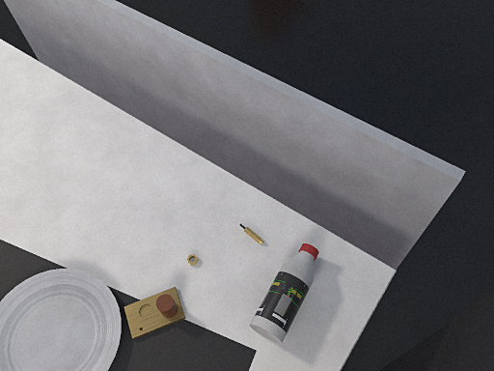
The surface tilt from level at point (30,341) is 0 deg.
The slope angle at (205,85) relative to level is 90 deg.
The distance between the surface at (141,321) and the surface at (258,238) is 23 cm.
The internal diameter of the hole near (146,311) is 2 cm.
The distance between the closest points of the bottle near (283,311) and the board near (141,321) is 10 cm.
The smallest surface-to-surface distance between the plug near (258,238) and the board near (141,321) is 15 cm.
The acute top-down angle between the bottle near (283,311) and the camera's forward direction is 33 deg.
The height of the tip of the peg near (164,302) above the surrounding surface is 4 cm.
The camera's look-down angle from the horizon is 60 deg.
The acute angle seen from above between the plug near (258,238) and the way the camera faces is 44 deg.
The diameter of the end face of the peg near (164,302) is 3 cm.
